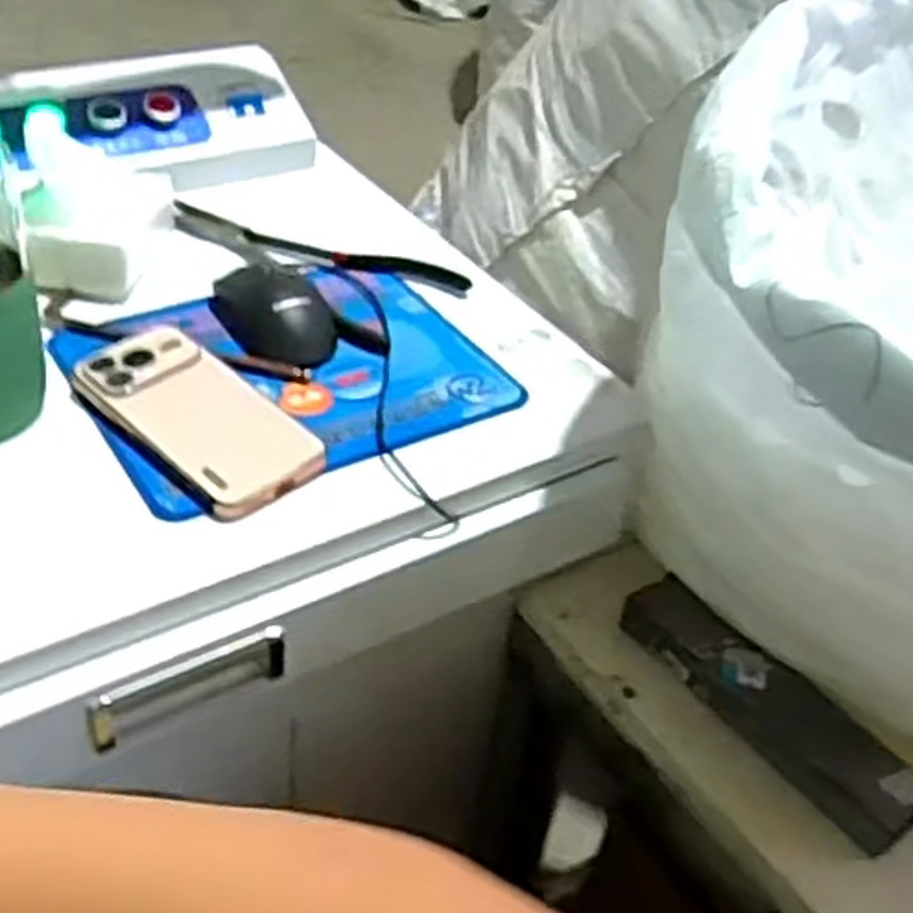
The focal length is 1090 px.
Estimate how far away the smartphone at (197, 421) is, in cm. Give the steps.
Edges: (114, 343), (285, 495)
Actual span across the view: about 13.7 cm
Span in the image = sqrt((285 - 114)^2 + (495 - 343)^2) = 229 px
Distance from the camera = focal length * actual span / span in the image = 1090 * 13.7 / 229 = 65.2 cm
